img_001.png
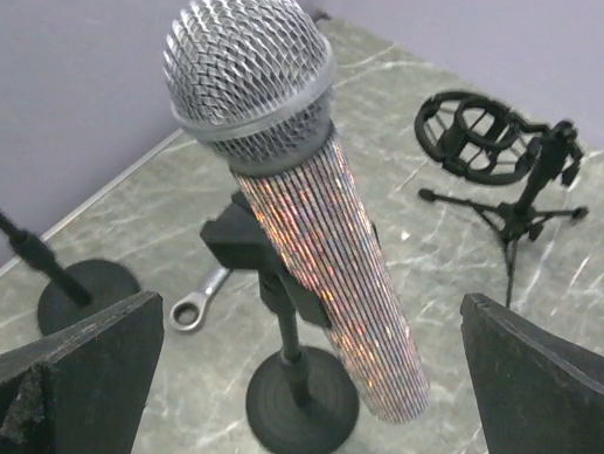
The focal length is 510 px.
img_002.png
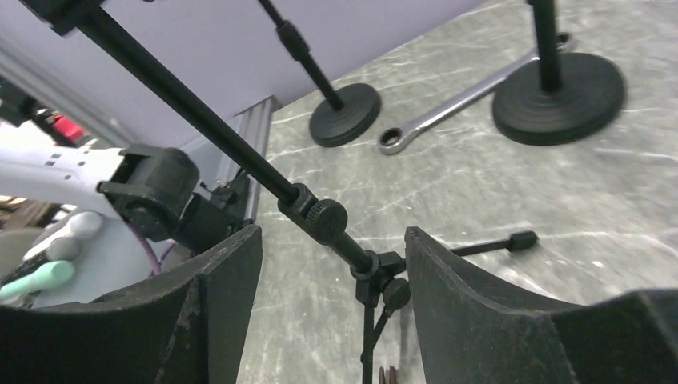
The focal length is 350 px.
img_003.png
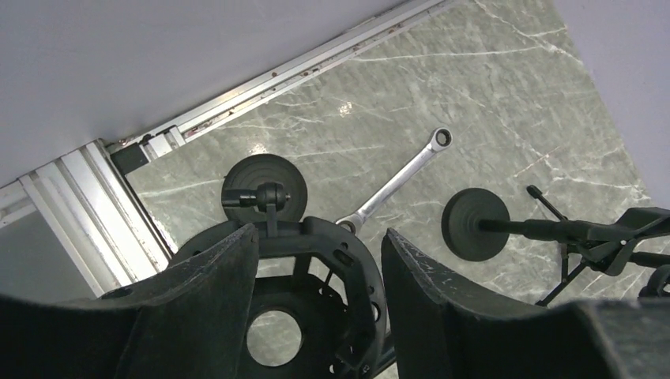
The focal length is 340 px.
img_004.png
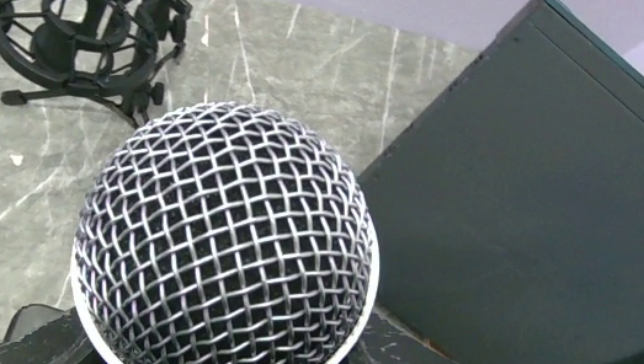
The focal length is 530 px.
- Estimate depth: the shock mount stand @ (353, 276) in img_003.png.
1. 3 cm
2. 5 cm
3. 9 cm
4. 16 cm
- 4
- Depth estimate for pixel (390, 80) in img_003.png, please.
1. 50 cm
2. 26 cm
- 1
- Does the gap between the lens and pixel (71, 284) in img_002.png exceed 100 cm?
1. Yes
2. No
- 2
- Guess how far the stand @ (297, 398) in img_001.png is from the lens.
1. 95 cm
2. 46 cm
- 2
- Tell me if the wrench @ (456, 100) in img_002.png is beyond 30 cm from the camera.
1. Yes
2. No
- 1
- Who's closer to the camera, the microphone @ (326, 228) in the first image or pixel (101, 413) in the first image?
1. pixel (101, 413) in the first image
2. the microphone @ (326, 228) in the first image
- 1
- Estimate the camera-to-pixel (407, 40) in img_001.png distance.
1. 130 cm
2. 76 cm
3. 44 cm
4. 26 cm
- 2
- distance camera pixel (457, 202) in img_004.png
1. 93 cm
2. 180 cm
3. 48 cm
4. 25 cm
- 3
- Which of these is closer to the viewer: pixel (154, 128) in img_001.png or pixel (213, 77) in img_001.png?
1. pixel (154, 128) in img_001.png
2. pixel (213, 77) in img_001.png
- 2
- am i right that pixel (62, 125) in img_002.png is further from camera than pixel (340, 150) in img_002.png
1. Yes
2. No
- 1
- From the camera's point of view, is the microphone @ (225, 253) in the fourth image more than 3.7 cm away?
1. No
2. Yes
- 2
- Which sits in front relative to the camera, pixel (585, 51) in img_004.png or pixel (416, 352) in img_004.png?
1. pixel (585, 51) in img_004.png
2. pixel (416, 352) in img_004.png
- 2
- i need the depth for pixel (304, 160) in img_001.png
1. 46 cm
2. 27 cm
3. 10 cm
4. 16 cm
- 4
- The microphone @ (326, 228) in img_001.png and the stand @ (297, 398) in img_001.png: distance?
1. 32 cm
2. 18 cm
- 1
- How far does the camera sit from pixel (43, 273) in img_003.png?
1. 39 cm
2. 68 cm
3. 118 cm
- 1
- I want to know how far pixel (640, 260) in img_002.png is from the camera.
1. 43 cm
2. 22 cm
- 2
